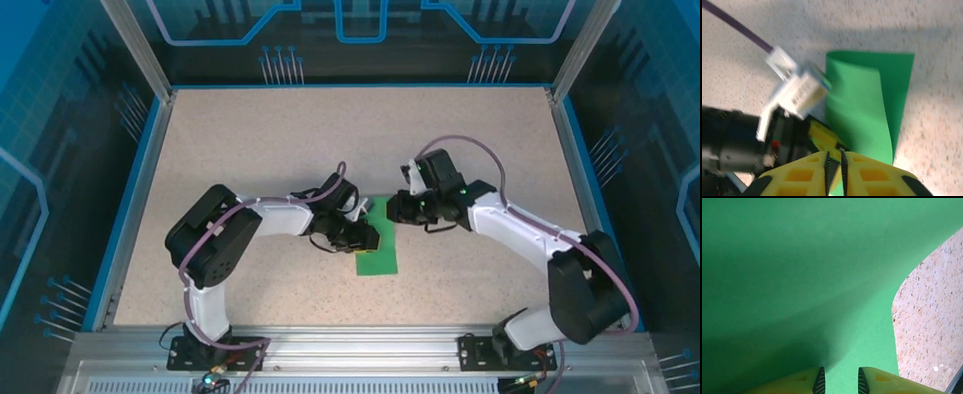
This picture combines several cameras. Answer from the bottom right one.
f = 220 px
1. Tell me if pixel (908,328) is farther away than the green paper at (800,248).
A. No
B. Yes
B.
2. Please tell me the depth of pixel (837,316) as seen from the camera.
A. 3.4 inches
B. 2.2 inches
A.
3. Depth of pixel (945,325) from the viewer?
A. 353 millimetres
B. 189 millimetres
B.
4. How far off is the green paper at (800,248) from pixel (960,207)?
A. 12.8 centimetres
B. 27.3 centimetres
A.
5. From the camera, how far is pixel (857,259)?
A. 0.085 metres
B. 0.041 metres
A.
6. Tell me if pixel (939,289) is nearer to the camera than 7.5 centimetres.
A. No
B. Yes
A.
